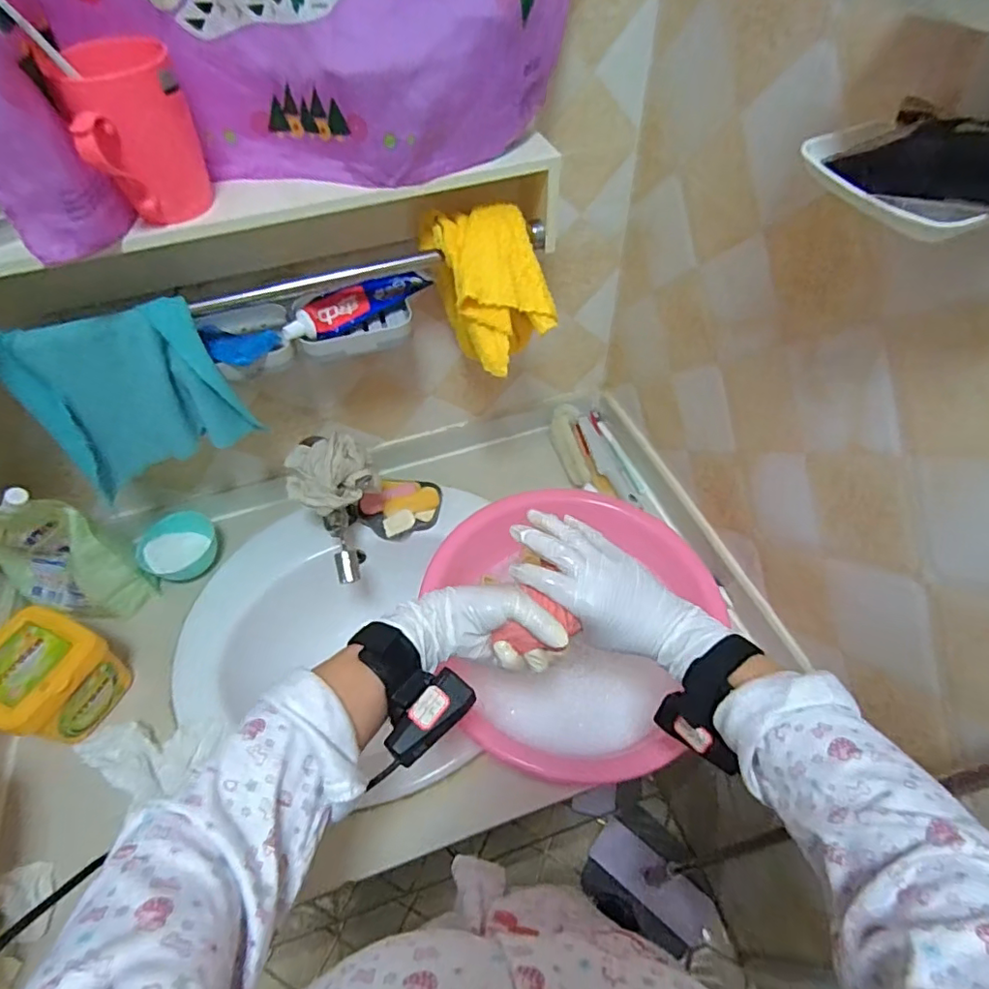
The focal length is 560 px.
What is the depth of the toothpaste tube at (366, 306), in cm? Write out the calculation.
Endpoints: (280, 333), (432, 281)
Real size: about 17.9 cm
Apparent size = sqrt((432 - 280)^2 + (333 - 281)^2) = 161 px
Distance = focal length * real size / apparent size = 560 * 17.9 / 161 = 62.3 cm
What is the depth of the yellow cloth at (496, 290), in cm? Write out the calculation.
Endpoints: (437, 213), (503, 378)
Real size: about 18.2 cm
Apparent size = sqrt((503 - 437)^2 + (378 - 213)^2) = 178 px
Distance = focal length * real size / apparent size = 560 * 18.2 / 178 = 57.3 cm
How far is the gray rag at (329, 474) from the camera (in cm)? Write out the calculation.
Endpoints: (286, 474), (374, 474)
Real size: about 11.0 cm
Apparent size = 374 - 286 = 88 px
Distance = focal length * real size / apparent size = 560 * 11.0 / 88 = 70.0 cm
